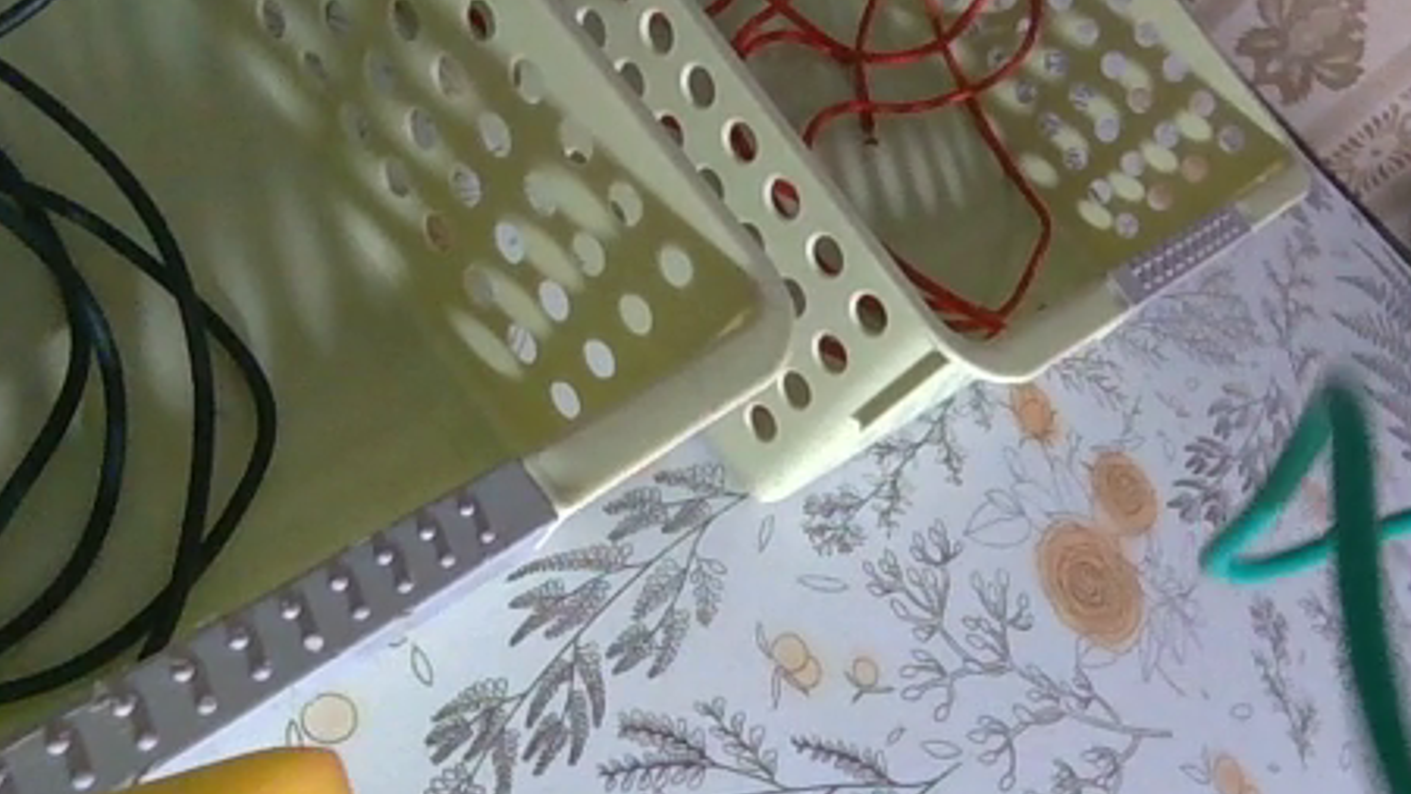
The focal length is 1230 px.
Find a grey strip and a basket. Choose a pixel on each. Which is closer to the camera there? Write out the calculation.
Grey strip: at (139, 720), depth ≈ 12.4 cm
Basket: at (481, 274), depth ≈ 25.0 cm
Comparison: 12.4 < 25.0
Answer: grey strip
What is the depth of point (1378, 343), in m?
0.545
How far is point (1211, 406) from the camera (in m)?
0.436
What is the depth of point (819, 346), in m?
0.259
